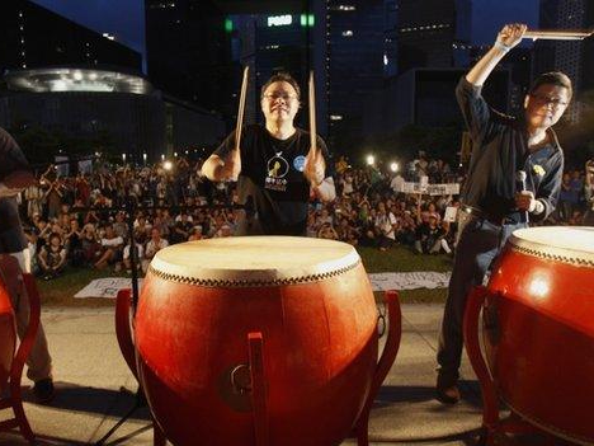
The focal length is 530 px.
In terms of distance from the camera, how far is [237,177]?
3.22 m

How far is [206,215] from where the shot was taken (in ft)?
35.4

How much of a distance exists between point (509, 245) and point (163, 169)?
19903mm

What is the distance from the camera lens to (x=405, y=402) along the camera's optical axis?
3.21m

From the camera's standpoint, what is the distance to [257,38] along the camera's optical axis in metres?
71.5

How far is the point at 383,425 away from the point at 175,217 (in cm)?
824

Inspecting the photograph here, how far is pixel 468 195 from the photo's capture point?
3.10m

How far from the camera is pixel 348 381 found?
6.67 ft

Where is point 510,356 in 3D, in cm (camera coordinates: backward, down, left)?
(-227, 55, -88)

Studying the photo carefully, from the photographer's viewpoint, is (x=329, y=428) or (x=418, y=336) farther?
(x=418, y=336)

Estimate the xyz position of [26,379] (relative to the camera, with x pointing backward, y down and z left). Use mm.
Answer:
(-3461, 1052, 1825)

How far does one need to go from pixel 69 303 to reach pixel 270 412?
4.59 meters

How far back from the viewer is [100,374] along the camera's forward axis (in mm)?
3574

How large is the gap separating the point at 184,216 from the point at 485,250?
8176mm

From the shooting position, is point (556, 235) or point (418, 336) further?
point (418, 336)

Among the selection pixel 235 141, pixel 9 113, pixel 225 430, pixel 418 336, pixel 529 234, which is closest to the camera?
pixel 225 430

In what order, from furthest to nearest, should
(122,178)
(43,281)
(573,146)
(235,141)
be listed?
1. (573,146)
2. (122,178)
3. (43,281)
4. (235,141)

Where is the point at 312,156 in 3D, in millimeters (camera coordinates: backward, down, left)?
(-2974, -368, -86)

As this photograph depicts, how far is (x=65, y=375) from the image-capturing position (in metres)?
3.55

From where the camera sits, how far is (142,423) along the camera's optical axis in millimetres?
2916

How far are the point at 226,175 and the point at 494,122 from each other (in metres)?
1.53

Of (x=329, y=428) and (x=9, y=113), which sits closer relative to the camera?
(x=329, y=428)

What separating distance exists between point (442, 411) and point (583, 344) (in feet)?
4.12
